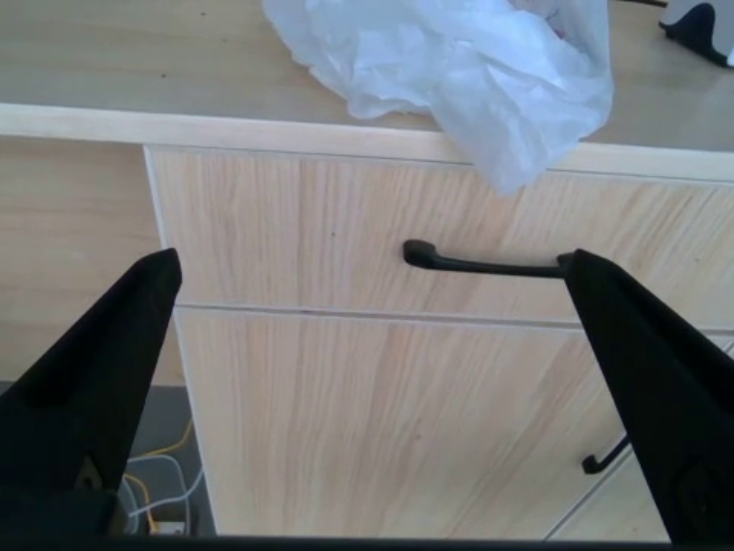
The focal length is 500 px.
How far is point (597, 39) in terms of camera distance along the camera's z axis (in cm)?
32.5

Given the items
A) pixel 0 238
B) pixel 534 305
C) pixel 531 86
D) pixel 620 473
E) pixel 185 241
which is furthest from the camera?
pixel 0 238

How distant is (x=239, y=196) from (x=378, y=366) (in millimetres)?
201

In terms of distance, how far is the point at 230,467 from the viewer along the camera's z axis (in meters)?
0.547

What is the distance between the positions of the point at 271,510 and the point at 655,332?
61.9 cm

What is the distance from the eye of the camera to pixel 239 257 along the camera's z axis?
1.162 feet

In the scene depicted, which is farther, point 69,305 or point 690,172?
point 69,305

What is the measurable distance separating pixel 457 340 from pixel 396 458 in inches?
7.72

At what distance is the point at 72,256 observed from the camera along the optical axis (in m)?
0.933

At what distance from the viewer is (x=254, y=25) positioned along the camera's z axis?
39.3 cm

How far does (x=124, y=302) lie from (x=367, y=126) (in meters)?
0.221

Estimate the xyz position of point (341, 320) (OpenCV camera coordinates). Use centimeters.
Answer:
(-2.1, 3.6, 40.1)

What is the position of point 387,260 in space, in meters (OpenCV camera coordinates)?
(0.014, -0.010, 0.365)

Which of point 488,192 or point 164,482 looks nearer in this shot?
point 488,192

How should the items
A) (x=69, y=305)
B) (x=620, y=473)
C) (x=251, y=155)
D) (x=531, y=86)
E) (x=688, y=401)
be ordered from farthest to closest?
(x=69, y=305) → (x=620, y=473) → (x=251, y=155) → (x=531, y=86) → (x=688, y=401)

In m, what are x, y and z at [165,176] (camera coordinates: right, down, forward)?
(-0.127, -0.062, 0.308)

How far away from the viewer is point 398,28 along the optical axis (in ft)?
0.791

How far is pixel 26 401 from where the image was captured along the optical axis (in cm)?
7.4

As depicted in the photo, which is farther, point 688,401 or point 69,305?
point 69,305

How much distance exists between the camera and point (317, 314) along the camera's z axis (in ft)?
1.299

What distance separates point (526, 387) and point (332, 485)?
26.1cm

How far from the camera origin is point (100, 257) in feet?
3.085

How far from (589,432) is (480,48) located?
433 mm
